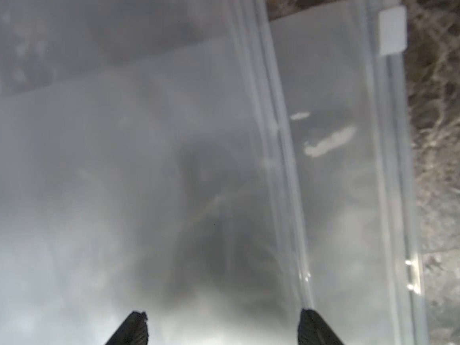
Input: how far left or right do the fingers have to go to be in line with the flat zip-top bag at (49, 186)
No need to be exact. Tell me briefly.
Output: Roughly 0.08 metres left.
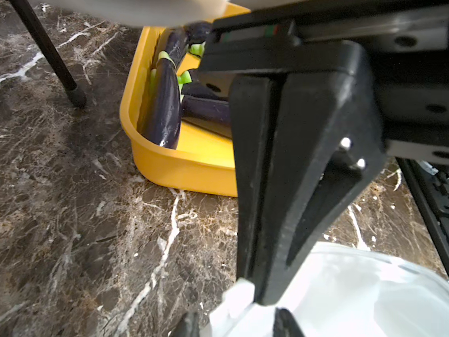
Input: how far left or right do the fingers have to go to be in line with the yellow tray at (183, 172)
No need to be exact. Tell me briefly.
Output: Roughly 0.05 metres left.
